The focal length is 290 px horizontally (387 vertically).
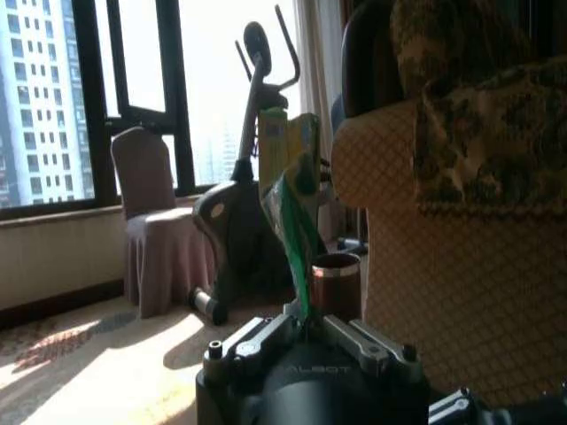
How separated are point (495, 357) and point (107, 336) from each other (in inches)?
66.42

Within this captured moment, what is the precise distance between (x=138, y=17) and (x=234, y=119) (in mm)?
1033

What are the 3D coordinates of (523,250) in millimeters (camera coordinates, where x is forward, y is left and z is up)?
(655, -542, -60)

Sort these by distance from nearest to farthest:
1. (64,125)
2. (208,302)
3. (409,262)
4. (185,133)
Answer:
(409,262) → (208,302) → (64,125) → (185,133)

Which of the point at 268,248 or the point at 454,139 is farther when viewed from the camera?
the point at 268,248

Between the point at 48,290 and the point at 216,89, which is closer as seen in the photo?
the point at 48,290

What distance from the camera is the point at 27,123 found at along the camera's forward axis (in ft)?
6.55

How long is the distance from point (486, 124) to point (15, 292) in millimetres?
2504

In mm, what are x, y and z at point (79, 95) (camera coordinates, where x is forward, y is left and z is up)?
(2180, 1588, 688)

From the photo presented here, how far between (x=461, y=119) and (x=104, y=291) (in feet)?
7.62

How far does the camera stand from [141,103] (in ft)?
7.84

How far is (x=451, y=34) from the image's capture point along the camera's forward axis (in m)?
0.73

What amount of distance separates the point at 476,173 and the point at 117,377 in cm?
133.8

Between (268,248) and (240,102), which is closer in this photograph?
(268,248)

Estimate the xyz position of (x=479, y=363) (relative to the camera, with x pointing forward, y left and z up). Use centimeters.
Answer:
(71.4, -48.2, -27.9)

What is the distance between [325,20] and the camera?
3.33 m

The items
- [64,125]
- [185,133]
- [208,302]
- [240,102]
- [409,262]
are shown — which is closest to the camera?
[409,262]

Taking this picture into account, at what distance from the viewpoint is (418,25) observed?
0.75 metres

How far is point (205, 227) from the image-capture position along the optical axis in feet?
5.40

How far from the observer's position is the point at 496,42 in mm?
837

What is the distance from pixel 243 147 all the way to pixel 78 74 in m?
1.43

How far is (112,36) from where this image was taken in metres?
2.23

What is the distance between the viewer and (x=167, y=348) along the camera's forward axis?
1327 mm
